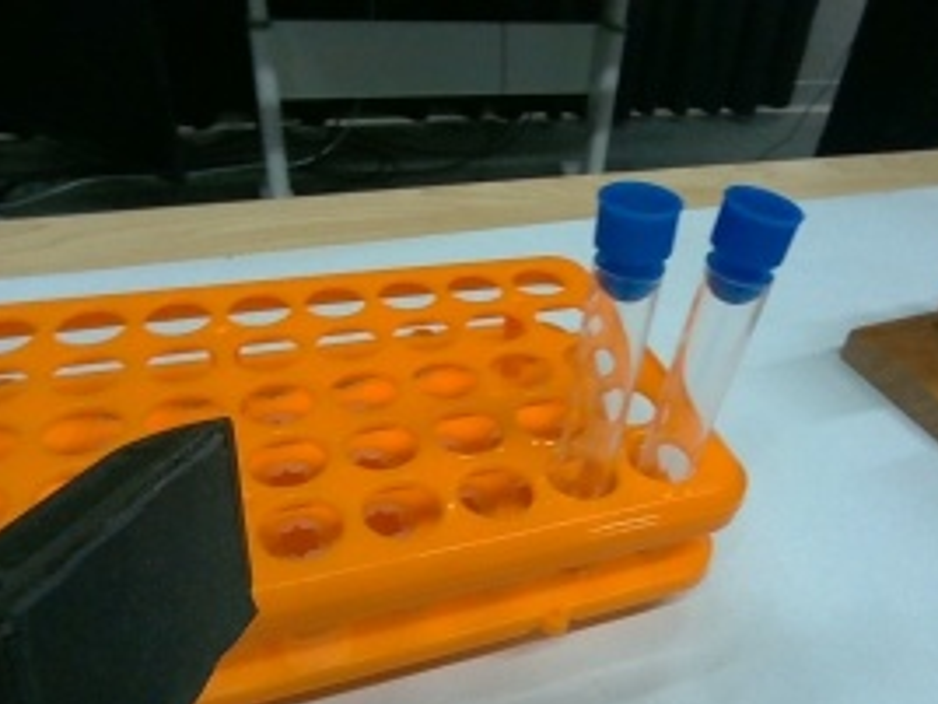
(1) For a robot that picked up the glossy orange plastic rack at x=390, y=376, which way would it carry it to reach the blue cap at x=642, y=204, left or right in the frame?
Solution: right
(2) The glossy orange plastic rack at x=390, y=376 stays put; to reach it, must the blue cap at x=642, y=204 move farther from the camera or closer to it?
Solution: farther
(3) If the robot picked up the test tube at x=761, y=218, which way would it have to carry it in the image to reach the glossy orange plastic rack at x=390, y=376, down or up?
Solution: down
(4) Given that the test tube at x=761, y=218 won't move, must the glossy orange plastic rack at x=390, y=376 go left or right to reach it?
Solution: right
